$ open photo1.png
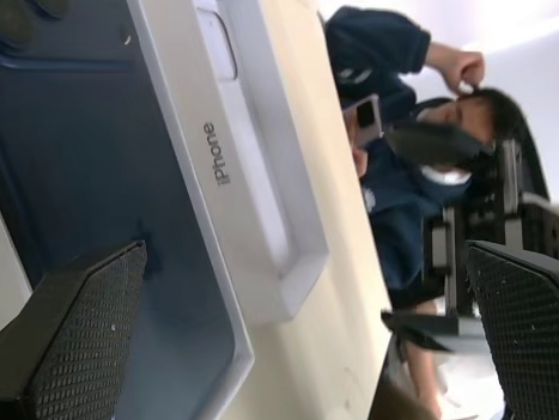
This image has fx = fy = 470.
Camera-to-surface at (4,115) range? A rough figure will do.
108 millimeters.

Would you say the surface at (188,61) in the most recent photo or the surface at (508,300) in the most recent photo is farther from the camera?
The surface at (188,61) in the most recent photo.

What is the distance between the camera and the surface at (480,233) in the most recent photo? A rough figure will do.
237 millimeters.

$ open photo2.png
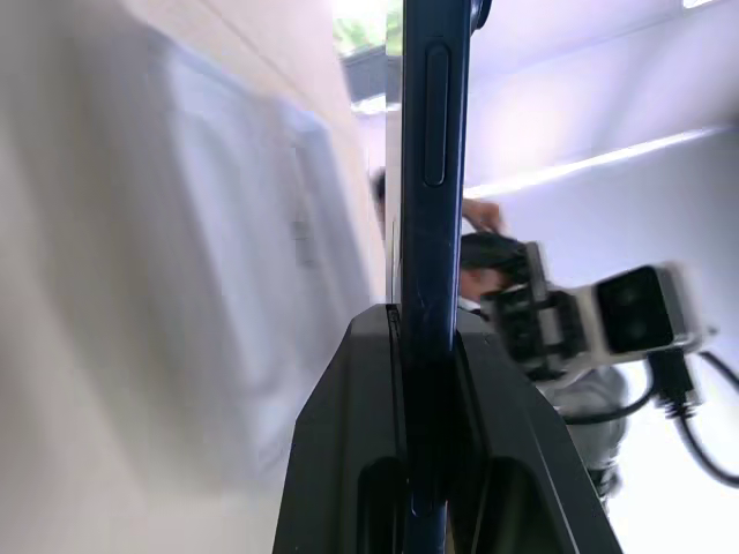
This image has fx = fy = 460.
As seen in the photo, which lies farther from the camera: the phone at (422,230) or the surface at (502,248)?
The surface at (502,248).

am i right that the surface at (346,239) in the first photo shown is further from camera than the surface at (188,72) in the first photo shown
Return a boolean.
True

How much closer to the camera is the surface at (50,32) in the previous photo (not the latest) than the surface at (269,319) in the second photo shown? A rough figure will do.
100 millimeters.

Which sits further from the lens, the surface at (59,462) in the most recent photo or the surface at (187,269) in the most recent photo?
The surface at (187,269) in the most recent photo.

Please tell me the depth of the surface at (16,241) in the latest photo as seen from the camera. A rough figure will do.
109 millimeters.

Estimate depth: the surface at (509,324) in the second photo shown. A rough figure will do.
258 millimeters.

